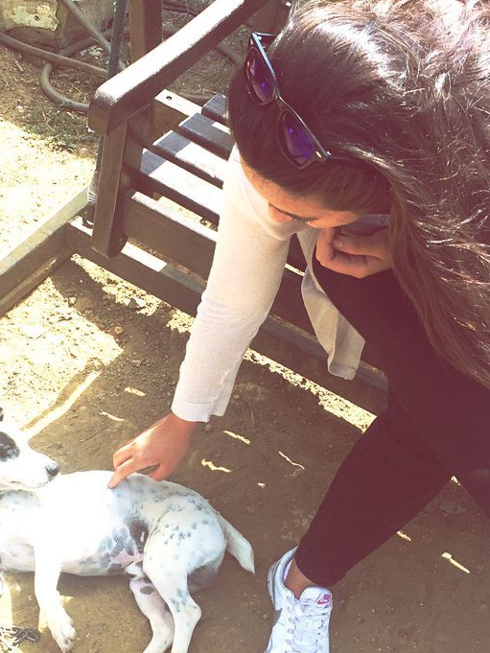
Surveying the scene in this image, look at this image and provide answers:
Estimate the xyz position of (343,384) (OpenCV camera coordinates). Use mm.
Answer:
(257, 153, 2441)

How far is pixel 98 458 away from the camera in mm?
2421

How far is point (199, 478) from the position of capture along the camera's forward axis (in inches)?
96.9

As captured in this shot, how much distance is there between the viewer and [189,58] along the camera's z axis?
2.09 metres

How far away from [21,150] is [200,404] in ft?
5.70

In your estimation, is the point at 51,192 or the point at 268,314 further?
the point at 51,192

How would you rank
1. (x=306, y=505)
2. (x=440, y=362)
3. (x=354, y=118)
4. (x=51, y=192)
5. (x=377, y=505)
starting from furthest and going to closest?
(x=51, y=192) > (x=306, y=505) > (x=377, y=505) > (x=440, y=362) > (x=354, y=118)

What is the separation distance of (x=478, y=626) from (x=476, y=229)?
4.13 feet

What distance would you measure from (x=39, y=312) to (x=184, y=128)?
722 mm

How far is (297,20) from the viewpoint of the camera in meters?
1.43

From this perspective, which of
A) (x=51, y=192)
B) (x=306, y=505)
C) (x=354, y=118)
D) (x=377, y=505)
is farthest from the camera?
(x=51, y=192)

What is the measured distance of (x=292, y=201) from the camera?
147cm

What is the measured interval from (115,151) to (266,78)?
3.28ft

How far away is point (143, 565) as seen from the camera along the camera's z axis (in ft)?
6.84

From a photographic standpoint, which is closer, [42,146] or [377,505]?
[377,505]

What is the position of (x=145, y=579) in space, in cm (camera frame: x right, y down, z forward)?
(-23, 58, 211)

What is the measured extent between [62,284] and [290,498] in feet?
3.32

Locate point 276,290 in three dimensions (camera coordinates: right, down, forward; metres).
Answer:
(0.07, -0.08, 1.95)

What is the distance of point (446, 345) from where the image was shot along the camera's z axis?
5.03 ft

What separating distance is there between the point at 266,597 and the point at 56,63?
8.13ft

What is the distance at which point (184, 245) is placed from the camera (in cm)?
235

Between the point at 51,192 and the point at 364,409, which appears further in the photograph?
the point at 51,192

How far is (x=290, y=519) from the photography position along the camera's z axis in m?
2.40
